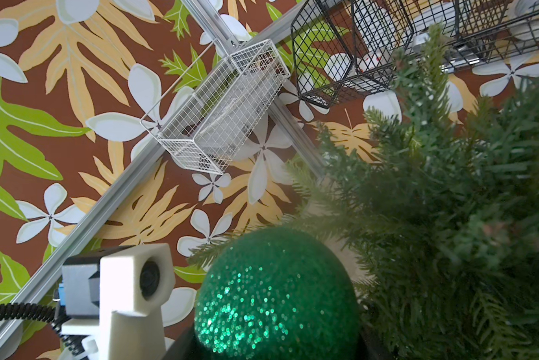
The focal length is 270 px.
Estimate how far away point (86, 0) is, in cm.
48.2
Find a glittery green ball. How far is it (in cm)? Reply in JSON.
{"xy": [278, 319], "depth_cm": 7.7}
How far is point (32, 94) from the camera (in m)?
0.441
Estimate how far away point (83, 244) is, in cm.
47.1
